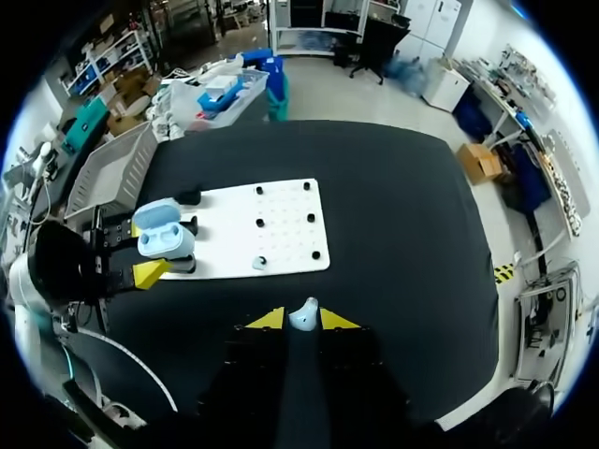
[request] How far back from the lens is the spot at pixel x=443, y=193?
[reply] 0.352m.
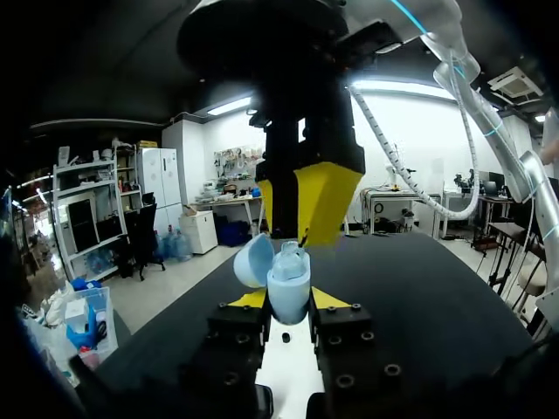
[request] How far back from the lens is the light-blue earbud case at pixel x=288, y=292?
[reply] 0.097m.
